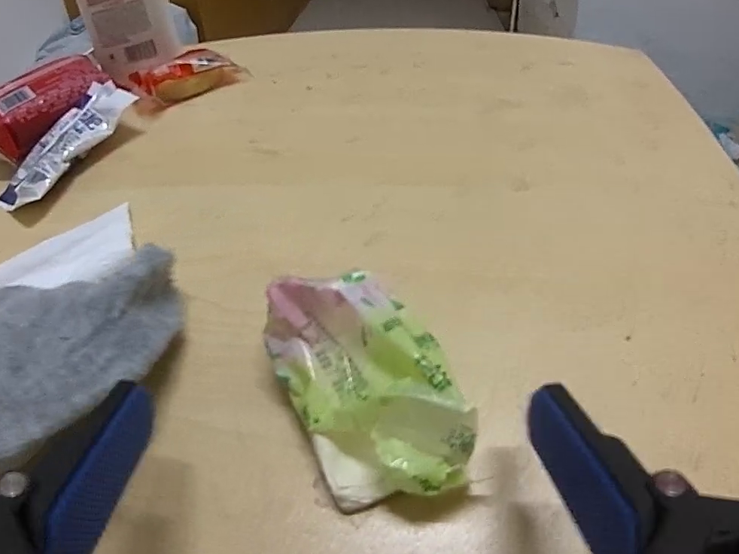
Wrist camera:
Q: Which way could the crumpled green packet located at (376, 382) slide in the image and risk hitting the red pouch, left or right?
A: left
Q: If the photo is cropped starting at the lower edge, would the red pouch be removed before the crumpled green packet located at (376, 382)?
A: no
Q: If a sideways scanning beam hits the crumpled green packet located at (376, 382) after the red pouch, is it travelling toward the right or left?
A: right
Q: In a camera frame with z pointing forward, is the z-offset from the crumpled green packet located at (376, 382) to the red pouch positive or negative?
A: positive
